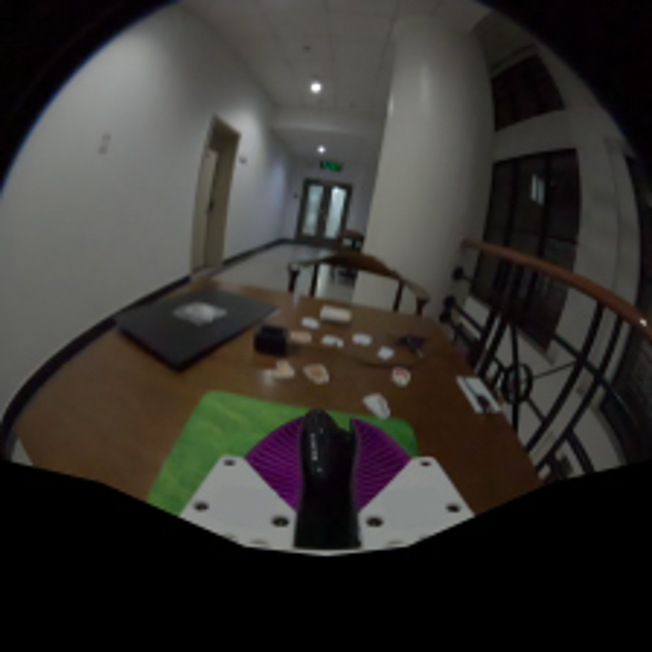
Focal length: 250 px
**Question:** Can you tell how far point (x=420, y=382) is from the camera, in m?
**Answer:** 0.398

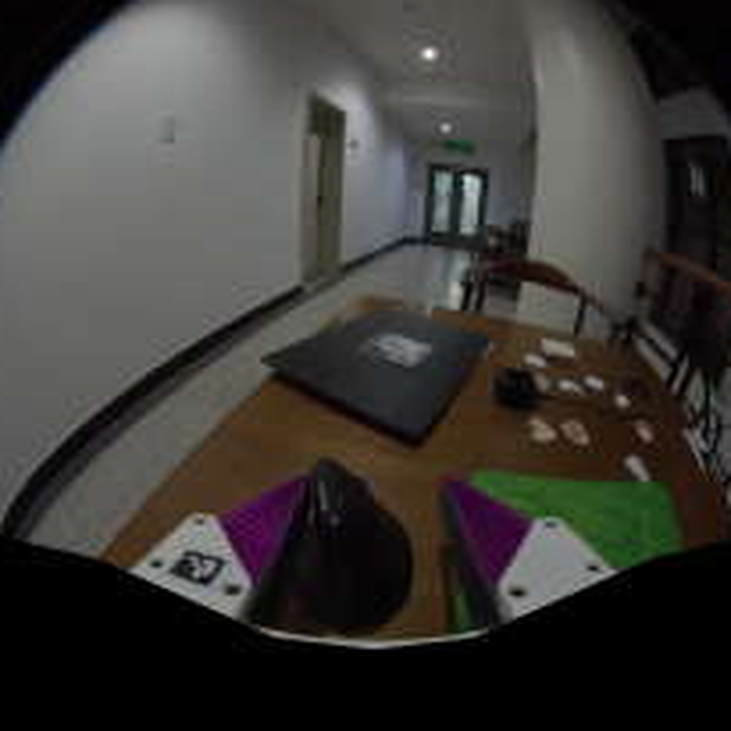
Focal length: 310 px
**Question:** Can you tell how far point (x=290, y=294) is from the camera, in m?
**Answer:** 2.824

